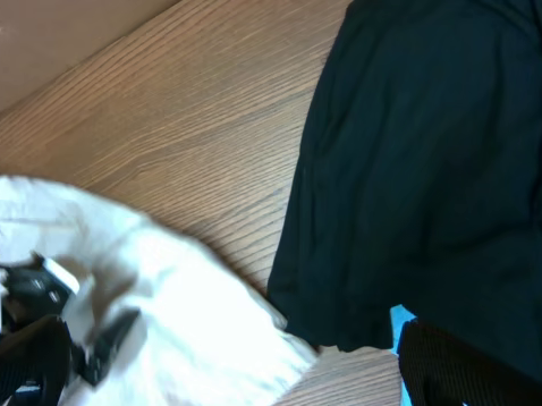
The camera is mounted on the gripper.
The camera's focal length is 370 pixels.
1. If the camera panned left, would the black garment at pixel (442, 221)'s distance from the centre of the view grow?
Yes.
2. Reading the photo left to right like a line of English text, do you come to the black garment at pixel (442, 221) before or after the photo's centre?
After.
